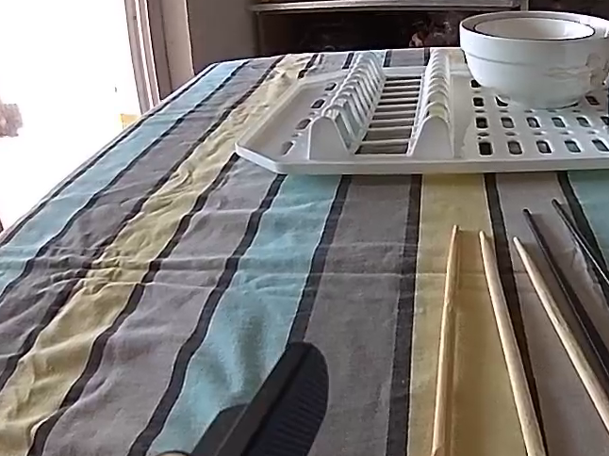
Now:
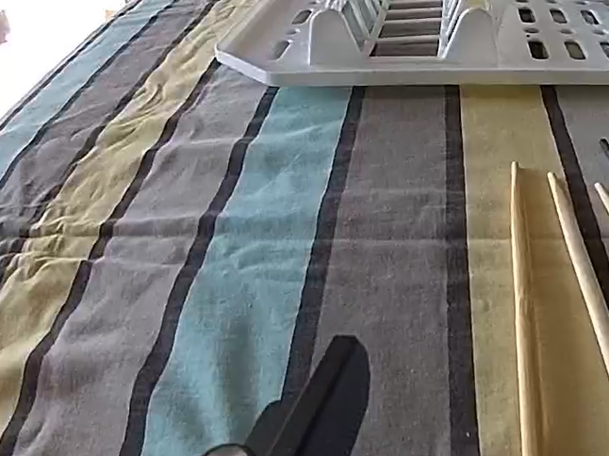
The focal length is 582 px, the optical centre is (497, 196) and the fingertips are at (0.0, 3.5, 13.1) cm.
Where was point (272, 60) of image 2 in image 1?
[280, 155]
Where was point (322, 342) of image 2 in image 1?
[310, 334]
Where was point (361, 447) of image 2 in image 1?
[334, 388]
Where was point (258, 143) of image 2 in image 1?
[270, 213]
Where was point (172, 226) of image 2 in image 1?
[205, 264]
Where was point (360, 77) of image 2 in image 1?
[347, 168]
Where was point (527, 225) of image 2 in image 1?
[460, 264]
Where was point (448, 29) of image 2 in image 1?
[416, 134]
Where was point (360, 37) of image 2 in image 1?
[348, 140]
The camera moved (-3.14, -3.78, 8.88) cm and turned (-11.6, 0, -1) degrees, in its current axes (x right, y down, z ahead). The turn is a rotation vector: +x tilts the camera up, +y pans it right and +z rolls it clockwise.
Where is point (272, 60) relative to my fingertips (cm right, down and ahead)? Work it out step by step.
Match in image 1: (280, 155)
Lens distortion: too large to triangulate
Depth ~ 31.0 cm
Right of the camera ~ -12.9 cm
Down from the camera ~ -7.8 cm
Offset = (right, down, depth) - fingertips = (-12.9, -7.8, 31.0) - (0.0, 3.5, 13.1) = (-12.9, -11.3, 17.9) cm
Between the fingers? no
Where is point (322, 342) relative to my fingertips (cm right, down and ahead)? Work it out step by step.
Match in image 1: (310, 334)
Lens distortion: significant, but it mostly cancels in the depth
Without the rotation = (310, 334) rotated by (11.6, 0, 1) degrees = (314, 211)
Parallax in y = 211 - 342 = -131 px
Pixels from centre = 211 - 196 = 15 px
Depth = (focal length * move down - pixels from centre * move ahead) / parallax = (582 * (-3.78) - 15 * 8.88) / (-131) = (-2199.96 - 133.2) / (-131) = -2333.16 / (-131) = 17.8 cm
Right of the camera ~ -5.6 cm
Down from the camera ~ 4.7 cm
Offset = (right, down, depth) - fingertips = (-5.6, 4.7, 17.8) - (0.0, 3.5, 13.1) = (-5.6, 1.2, 4.7) cm
Between the fingers? no
